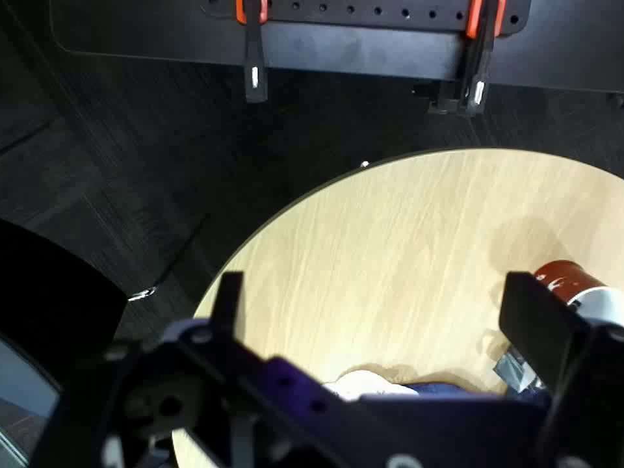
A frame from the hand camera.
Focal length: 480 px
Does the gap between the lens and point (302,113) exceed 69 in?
Nope.

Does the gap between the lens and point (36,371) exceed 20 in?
Yep.

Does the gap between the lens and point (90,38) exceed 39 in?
Nope.

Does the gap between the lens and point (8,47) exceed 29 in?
Yep.

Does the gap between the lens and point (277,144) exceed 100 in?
Nope.

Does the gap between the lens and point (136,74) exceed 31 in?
Yep.

